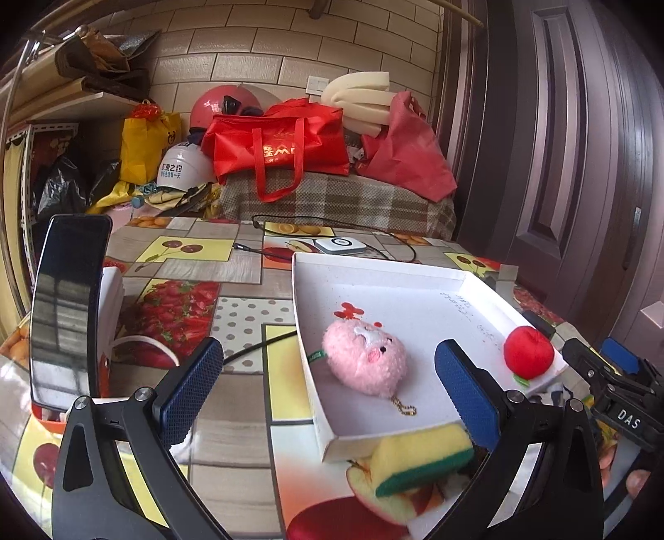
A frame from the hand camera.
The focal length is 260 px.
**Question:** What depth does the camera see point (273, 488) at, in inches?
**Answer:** 4.3

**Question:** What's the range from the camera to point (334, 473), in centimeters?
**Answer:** 12.5

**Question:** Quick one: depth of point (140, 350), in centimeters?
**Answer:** 17.4

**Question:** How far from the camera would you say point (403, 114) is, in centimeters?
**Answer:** 60.3

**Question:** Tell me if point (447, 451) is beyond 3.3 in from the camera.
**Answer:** Yes

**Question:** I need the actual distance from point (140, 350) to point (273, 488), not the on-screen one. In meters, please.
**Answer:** 0.160

